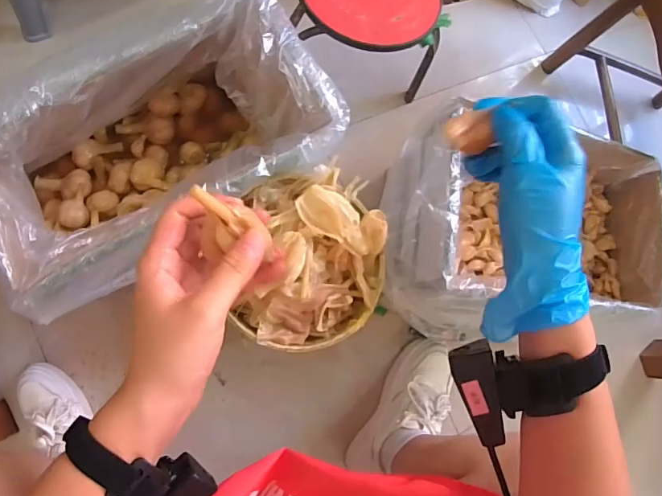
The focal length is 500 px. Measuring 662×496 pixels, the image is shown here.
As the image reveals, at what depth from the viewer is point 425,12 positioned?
2.229 feet

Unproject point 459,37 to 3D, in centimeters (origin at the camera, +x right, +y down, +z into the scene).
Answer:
(27.4, -43.3, 93.7)

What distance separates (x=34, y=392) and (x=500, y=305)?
0.686m

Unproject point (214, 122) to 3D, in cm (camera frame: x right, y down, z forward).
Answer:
(-18.9, -20.6, 77.4)

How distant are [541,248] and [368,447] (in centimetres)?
55.9

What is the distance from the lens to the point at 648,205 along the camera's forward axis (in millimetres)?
657

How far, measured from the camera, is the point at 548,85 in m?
1.036

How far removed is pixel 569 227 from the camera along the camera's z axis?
0.268 metres

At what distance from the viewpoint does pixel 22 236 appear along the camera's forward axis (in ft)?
1.622

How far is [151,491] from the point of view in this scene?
0.255 m

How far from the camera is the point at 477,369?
0.302 metres

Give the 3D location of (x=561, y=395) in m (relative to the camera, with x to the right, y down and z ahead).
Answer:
(0.137, 0.087, 0.260)

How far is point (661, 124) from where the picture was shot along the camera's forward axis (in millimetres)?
927

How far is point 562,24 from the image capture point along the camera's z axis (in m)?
0.979
